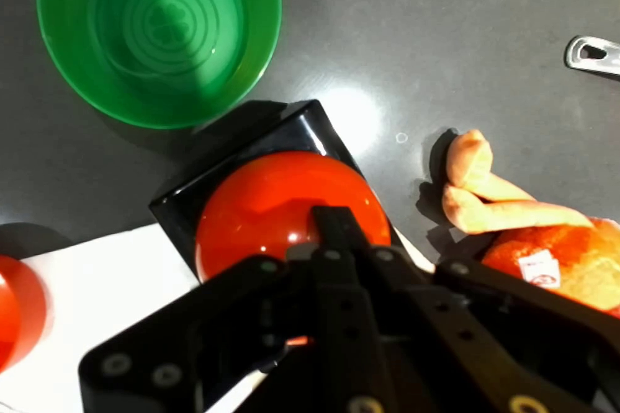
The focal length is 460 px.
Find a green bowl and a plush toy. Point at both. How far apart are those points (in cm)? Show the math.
Green bowl: at (162, 32), depth ≈ 27.0 cm
Plush toy: at (570, 252), depth ≈ 25.0 cm
Gap across the image ≈ 26.2 cm
Depth gap = 27.0 − 25.0 = 2.0 cm
Total distance = √(gap across the image² + depth gap²) = √(26.2² + 2.0²) = 26.3 cm
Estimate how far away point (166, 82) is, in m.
0.275
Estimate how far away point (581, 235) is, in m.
0.254
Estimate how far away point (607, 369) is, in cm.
9.3
